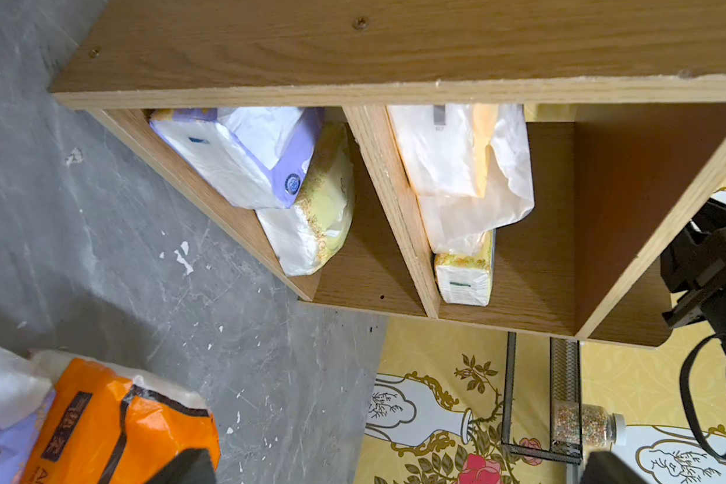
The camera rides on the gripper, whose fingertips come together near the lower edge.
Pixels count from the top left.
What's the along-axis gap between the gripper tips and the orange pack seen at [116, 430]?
2.5 in.

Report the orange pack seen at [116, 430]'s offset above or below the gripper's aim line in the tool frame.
Move 2.5 in down.

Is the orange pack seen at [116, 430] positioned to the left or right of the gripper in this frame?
Left, no doubt.

